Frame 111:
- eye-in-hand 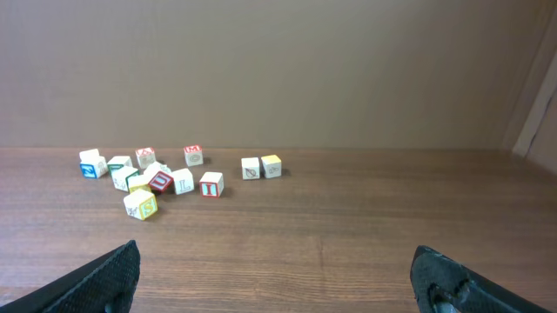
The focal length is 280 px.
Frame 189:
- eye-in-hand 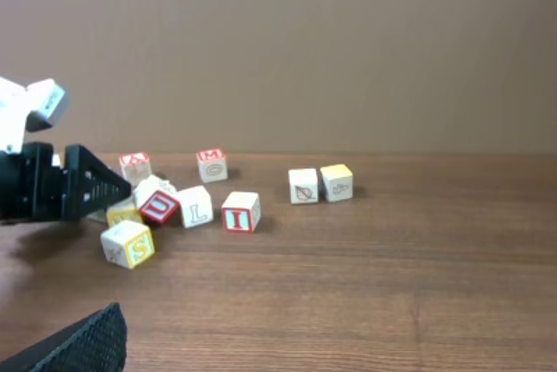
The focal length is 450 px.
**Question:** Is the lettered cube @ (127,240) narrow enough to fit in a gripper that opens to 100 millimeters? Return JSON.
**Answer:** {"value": true}

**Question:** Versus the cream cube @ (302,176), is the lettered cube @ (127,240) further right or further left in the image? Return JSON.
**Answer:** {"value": "left"}

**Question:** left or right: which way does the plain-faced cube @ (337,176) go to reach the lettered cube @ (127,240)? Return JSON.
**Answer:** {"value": "left"}

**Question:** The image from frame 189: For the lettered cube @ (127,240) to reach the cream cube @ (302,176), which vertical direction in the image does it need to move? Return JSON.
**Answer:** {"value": "up"}

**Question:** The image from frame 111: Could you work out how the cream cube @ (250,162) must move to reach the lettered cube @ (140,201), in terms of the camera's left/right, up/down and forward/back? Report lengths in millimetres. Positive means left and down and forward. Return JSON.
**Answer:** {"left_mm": 144, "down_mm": 52, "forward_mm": -111}

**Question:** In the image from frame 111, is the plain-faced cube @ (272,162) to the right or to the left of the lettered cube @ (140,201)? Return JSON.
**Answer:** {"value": "right"}

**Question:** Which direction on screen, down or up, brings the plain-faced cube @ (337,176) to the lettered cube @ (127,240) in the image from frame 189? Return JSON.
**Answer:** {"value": "down"}

